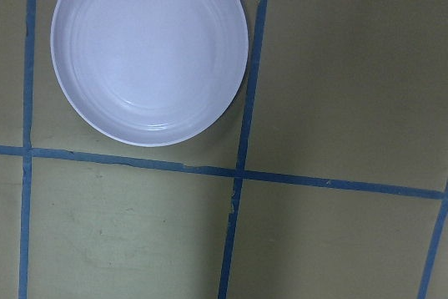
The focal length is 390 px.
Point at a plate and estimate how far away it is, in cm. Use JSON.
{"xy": [150, 70], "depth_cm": 41.7}
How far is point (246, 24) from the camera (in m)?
0.389
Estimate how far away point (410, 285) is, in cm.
46.8
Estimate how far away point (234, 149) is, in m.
0.438
